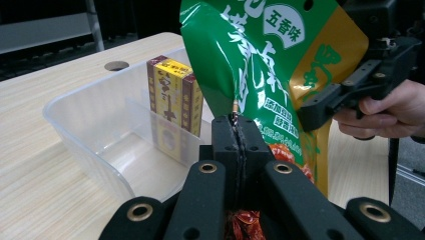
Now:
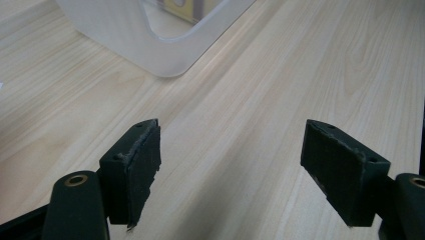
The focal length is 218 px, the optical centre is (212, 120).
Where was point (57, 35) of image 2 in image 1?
[66, 173]
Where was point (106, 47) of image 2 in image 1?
[104, 188]
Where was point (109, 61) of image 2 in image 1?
[104, 201]
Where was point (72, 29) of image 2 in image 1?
[80, 167]
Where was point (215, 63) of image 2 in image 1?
hidden
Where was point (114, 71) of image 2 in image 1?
[106, 212]
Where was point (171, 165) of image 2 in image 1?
out of view
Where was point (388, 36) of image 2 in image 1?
[349, 171]
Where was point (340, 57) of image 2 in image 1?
hidden
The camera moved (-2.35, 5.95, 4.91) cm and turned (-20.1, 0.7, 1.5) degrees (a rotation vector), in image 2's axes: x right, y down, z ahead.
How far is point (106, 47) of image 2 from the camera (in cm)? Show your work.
Match in image 1: (104, 188)
Lens distortion: small
With the camera's turn undone = (104, 188) rotated by (20.1, -0.7, -1.5) degrees = (107, 112)
Parallax in y = 112 - 47 = 65 px
Pixels from centre = 112 - 120 = -8 px
Depth = (focal length * move down - pixels from centre * move ahead) / parallax = (218 * 5.95 - (-8) * 4.91) / 65 = (1297.1 - (-39.28)) / 65 = 1336.38 / 65 = 20.6 cm
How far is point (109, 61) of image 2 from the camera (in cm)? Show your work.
Match in image 1: (104, 201)
Lens distortion: small
With the camera's turn undone = (104, 201) rotated by (20.1, -0.7, -1.5) degrees = (109, 124)
Parallax in y = 124 - 61 = 63 px
Pixels from centre = 124 - 120 = 4 px
Depth = (focal length * move down - pixels from centre * move ahead) / parallax = (218 * 5.95 - 4 * 4.91) / 63 = (1297.1 - 19.64) / 63 = 1277.46 / 63 = 20.3 cm
